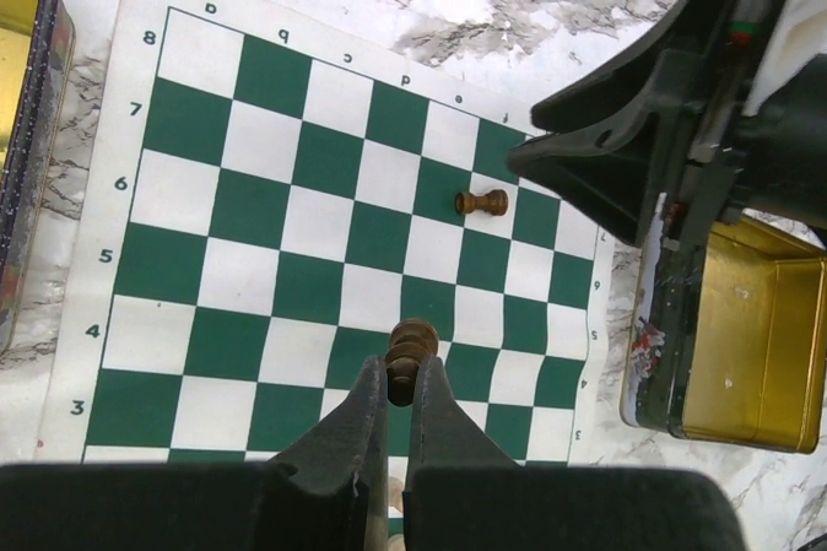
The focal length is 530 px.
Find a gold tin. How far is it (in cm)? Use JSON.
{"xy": [725, 358], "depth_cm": 45.6}
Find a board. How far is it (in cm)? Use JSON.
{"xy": [274, 233], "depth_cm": 28.8}
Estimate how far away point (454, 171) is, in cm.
33.9
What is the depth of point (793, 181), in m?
0.180
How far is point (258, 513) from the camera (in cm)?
3.3
